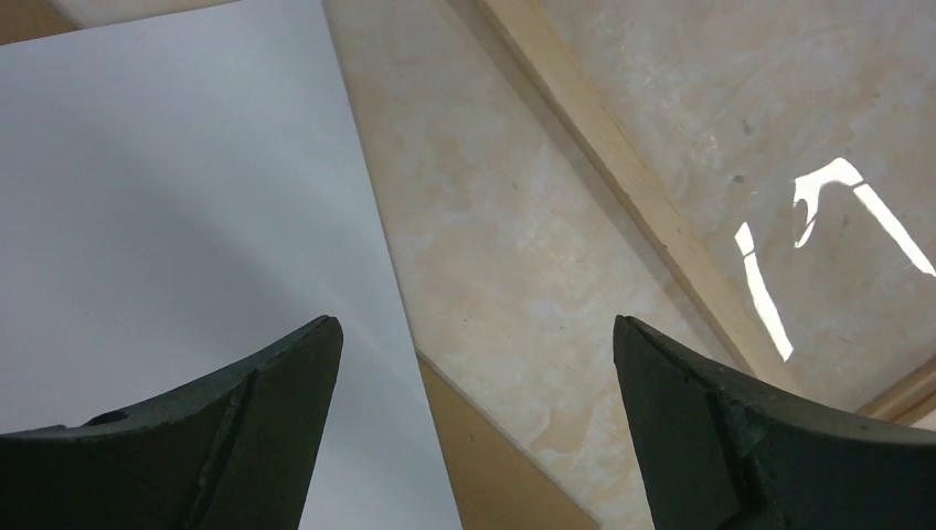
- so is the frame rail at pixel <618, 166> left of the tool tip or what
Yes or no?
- no
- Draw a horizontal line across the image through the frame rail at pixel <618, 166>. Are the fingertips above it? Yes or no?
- No.
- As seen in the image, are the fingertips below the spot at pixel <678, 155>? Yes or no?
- Yes.
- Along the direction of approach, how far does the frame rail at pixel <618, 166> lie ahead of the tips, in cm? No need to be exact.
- I'd say 9 centimetres.
